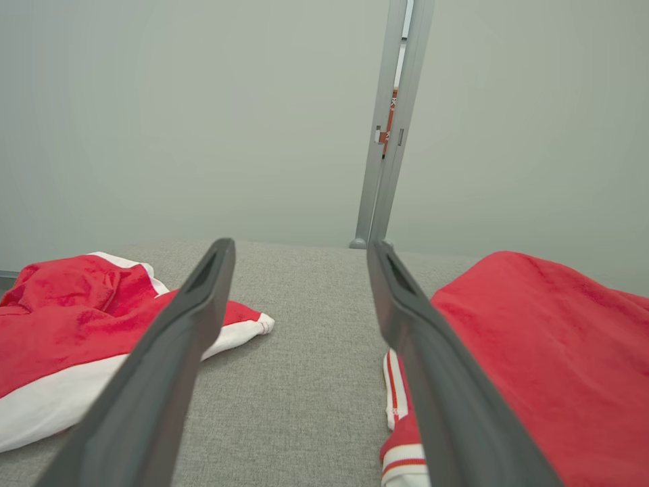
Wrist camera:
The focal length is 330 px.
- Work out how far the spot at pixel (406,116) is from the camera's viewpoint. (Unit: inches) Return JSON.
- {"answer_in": 27}
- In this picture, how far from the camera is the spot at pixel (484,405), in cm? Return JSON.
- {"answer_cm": 7}
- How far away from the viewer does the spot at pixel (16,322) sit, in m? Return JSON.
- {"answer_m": 0.22}
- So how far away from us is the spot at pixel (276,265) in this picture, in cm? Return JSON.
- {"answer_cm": 41}
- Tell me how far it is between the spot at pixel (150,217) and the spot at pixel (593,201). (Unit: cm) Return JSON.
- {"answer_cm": 102}
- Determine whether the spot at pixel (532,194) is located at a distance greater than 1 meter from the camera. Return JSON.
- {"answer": false}
